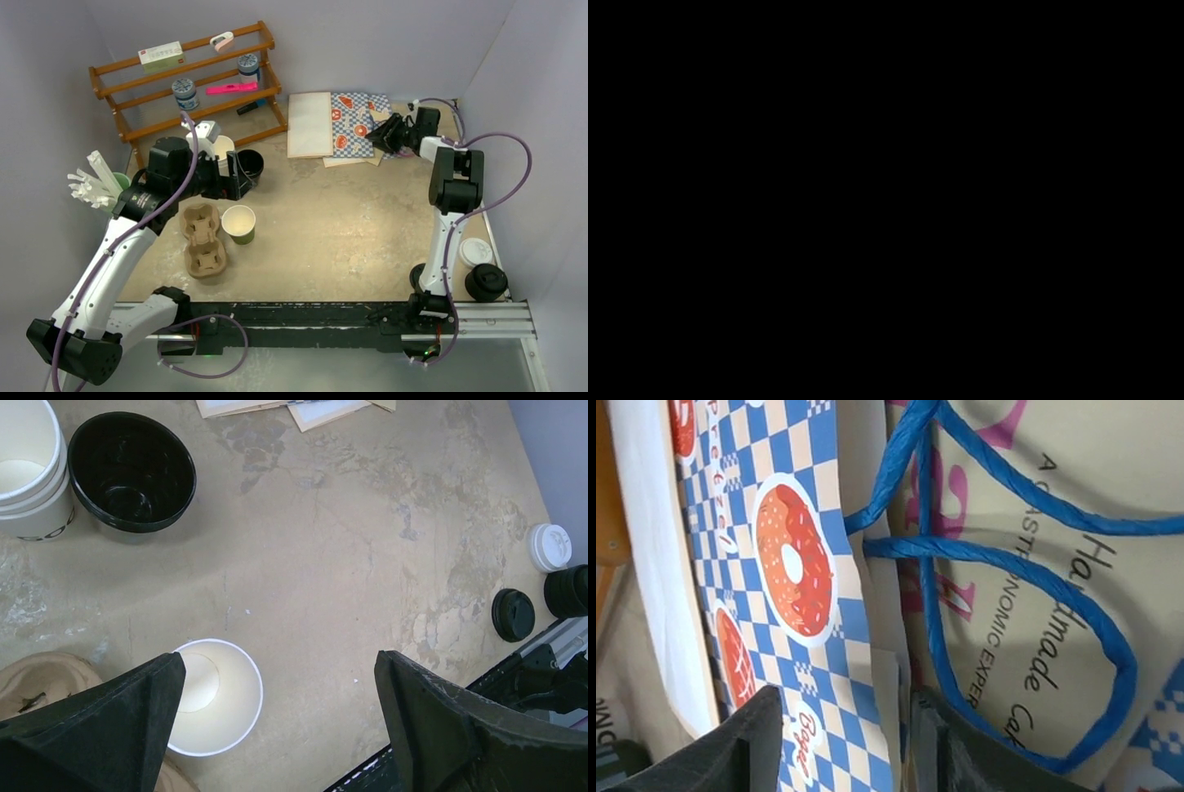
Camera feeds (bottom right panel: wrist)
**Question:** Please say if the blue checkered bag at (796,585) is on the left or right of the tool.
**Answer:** Left

